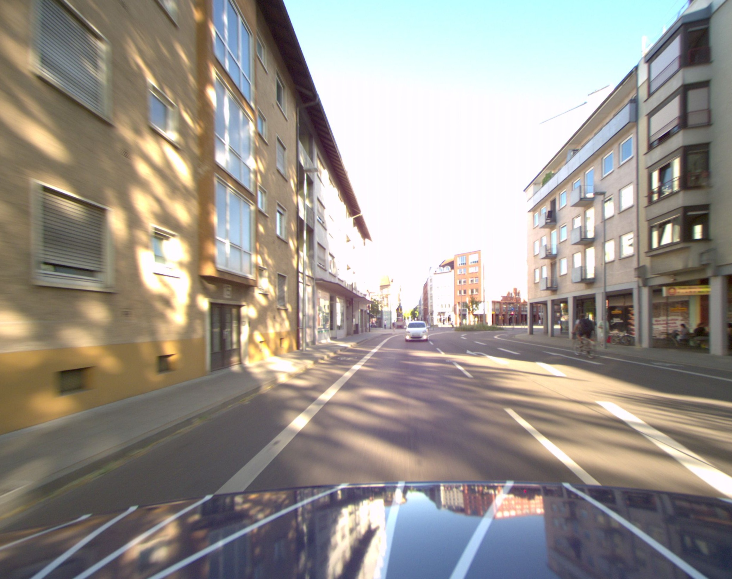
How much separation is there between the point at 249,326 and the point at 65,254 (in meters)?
5.89

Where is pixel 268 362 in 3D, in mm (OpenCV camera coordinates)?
(-3544, 2756, 12222)

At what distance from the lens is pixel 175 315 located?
25.8 feet

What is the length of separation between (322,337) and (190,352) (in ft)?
41.6

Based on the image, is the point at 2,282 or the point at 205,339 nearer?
the point at 2,282

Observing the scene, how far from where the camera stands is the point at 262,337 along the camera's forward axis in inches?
480

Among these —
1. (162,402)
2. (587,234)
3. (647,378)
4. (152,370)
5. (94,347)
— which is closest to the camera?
(94,347)

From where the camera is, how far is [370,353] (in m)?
16.0

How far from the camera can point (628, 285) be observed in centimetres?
1730

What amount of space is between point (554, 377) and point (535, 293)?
997 inches

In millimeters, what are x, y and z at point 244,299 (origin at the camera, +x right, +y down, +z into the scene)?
(-3878, 366, 11006)

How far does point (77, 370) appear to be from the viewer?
18.3 feet

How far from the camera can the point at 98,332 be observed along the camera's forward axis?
597 centimetres

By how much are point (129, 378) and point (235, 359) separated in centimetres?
409

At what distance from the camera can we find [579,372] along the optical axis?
9.27 metres

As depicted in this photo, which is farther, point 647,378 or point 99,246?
point 647,378

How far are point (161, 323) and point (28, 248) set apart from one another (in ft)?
8.79

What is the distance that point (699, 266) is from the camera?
483 inches

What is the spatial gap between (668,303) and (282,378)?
74.0ft

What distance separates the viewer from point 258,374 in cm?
964

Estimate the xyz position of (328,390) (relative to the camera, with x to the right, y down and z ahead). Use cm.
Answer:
(-88, 247, 771)

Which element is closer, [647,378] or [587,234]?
[647,378]

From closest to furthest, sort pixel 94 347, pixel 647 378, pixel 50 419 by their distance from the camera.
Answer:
pixel 50 419, pixel 94 347, pixel 647 378
